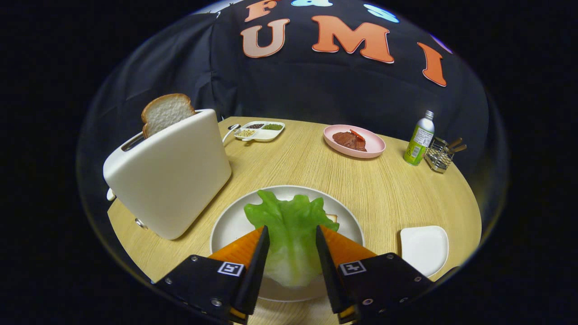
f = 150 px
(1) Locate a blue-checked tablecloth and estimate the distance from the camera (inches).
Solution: I don't see a blue-checked tablecloth.
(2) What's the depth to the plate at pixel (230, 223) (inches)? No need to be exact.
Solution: 7 inches
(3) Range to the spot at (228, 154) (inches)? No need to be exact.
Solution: 16 inches
